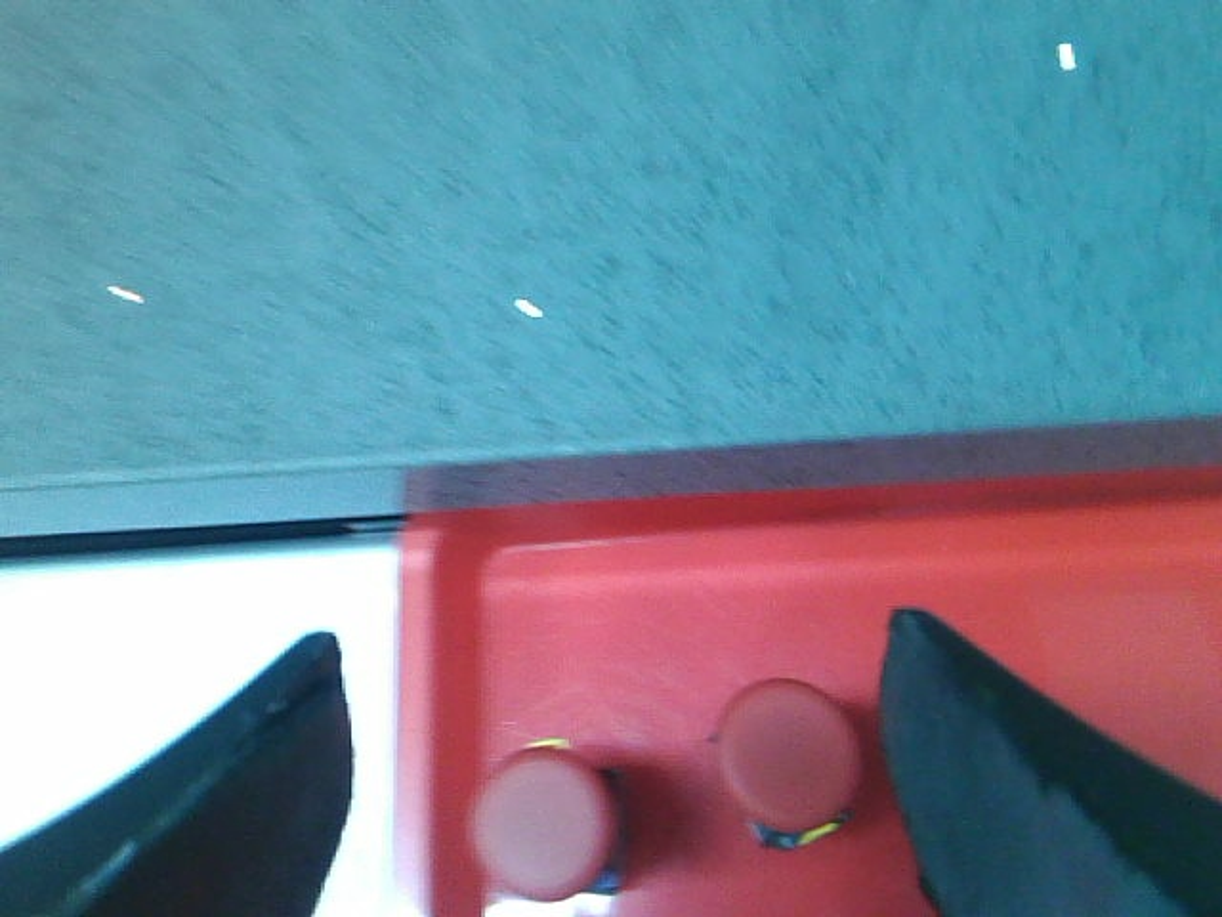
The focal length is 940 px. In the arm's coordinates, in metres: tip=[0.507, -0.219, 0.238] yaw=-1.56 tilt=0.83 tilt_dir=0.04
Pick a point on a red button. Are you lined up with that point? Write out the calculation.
Red button: pixel (787, 740)
Going straight down, the gripper lands at: (655, 837)
Error right in the image ≈ 0.036 m
Error up in the image ≈ 0.017 m
Image right, in the arm's axes = (cos(yaw), sin(yaw)) = (cos(-1.56), sin(-1.56)) = (0.011, -1.000)
Image up, in the arm's axes = (-sin(yaw), cos(yaw)) = (1.000, 0.011)
Move = error right * image right + error up * image up = 0.036 * (0.011, -1.000) + 0.017 * (1.000, 0.011) = (0.017, -0.036) m
Goal = tip + move = (0.507, -0.219) + (0.017, -0.036) = (0.524, -0.255) m
Length of the move = sqrt(0.017^2 + (-0.036)^2) = 0.040 m
Lined up (within 0.02 m)? 0.040 >= 0.02, so no
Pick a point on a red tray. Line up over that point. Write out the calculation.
Red tray: pixel (600, 625)
Going straight down, the gripper lands at: (655, 837)
Error right in the image ≈ -0.016 m
Error up in the image ≈ 0.070 m
Image right, in the arm's axes = (cos(yaw), sin(yaw)) = (cos(-1.56), sin(-1.56)) = (0.011, -1.000)
Image up, in the arm's axes = (-sin(yaw), cos(yaw)) = (1.000, 0.011)
Move = error right * image right + error up * image up = -0.016 * (0.011, -1.000) + 0.070 * (1.000, 0.011) = (0.070, 0.017) m
Goal = tip + move = (0.507, -0.219) + (0.070, 0.017) = (0.577, -0.202) m
Length of the move = sqrt(0.070^2 + 0.017^2) = 0.072 m
Already lined up (within 0.02 m)? 0.072 >= 0.02, so no
